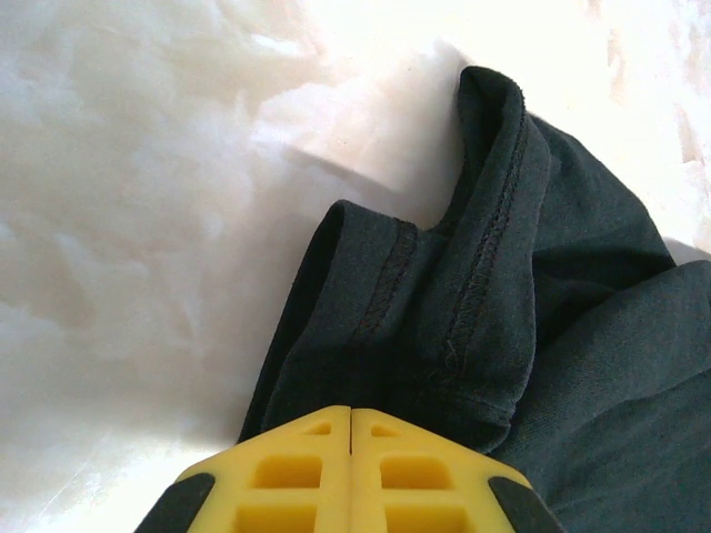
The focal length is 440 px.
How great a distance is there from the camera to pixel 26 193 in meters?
0.094

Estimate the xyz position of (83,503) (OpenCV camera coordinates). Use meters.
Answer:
(-0.061, 0.054, 0.099)

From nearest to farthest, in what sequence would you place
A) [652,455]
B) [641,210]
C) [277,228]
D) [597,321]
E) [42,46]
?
[42,46], [277,228], [597,321], [641,210], [652,455]

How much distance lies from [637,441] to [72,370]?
24.3 centimetres

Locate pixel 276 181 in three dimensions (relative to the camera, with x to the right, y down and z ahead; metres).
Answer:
(-0.020, -0.025, 0.124)

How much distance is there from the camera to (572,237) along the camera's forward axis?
0.594ft

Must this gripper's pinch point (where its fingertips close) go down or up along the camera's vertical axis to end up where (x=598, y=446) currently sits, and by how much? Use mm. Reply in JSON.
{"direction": "down", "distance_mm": 46}

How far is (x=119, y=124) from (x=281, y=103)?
4.4 centimetres

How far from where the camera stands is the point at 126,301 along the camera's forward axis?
10.4 centimetres

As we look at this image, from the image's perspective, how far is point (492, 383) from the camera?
11.5 cm

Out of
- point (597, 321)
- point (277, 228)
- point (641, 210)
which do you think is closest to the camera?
point (277, 228)

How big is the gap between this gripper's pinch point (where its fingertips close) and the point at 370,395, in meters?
0.031

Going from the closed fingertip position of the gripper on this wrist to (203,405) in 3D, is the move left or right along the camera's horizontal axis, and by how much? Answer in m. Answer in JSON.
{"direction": "left", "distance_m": 0.039}

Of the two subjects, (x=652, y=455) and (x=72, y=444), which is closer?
(x=72, y=444)

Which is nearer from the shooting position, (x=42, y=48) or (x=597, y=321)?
(x=42, y=48)

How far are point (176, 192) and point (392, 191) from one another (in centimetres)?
6.9

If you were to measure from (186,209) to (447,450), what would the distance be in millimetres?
83

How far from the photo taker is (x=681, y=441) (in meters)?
0.237

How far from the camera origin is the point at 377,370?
124 mm

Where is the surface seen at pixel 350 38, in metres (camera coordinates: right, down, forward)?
(0.001, -0.073, 0.137)

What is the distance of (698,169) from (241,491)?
1.099ft

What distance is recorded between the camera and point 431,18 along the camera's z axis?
0.508ft

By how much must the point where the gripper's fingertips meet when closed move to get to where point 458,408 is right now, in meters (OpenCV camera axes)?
(0.028, 0.002, 0.021)

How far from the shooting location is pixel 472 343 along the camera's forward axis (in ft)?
0.388

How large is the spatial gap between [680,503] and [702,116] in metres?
0.238

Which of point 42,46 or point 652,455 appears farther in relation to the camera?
point 652,455

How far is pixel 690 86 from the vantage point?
26.8 centimetres
